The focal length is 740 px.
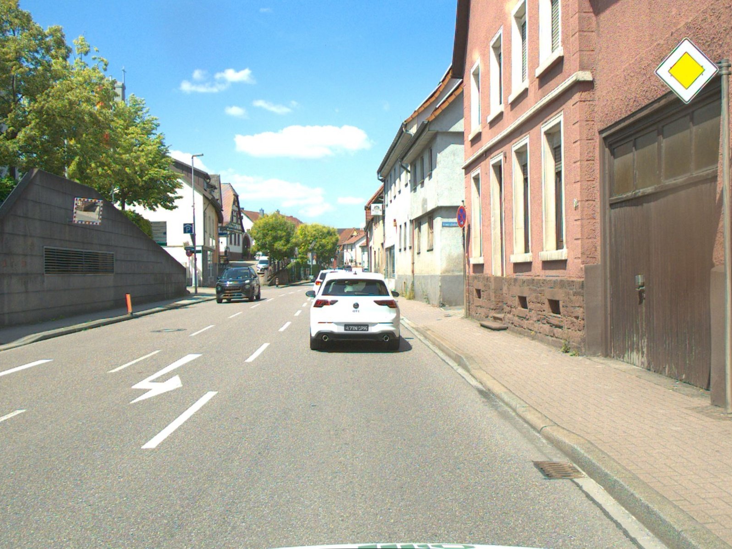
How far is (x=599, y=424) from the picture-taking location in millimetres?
6716

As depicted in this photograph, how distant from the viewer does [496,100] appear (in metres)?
17.2

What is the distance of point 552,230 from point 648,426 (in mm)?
7021

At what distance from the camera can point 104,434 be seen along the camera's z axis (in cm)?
685

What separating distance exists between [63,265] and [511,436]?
20.3 metres

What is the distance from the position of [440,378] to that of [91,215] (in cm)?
1693

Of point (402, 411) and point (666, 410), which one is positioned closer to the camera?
point (666, 410)

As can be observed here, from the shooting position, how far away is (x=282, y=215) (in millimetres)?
79057

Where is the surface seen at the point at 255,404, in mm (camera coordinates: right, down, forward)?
(-1271, 1426, 8521)

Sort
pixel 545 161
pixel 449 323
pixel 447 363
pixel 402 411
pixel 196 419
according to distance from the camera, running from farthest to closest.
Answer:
1. pixel 449 323
2. pixel 545 161
3. pixel 447 363
4. pixel 402 411
5. pixel 196 419

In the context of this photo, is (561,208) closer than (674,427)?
No

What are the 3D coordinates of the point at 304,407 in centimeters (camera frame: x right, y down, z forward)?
(-70, 143, 837)

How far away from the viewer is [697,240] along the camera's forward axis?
8299mm

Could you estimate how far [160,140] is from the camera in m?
41.2

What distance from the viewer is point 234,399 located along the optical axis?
8.85 m

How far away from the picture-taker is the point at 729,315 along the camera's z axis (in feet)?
22.4

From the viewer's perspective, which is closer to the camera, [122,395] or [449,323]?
[122,395]

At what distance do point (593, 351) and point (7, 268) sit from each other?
15.5 metres

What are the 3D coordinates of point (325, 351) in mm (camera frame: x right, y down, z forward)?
(-758, 1368, 13827)

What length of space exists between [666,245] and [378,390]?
13.2 feet

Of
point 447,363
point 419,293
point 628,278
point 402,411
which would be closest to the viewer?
point 402,411

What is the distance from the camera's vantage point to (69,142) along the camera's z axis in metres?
29.7

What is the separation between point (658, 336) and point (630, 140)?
2.68 metres
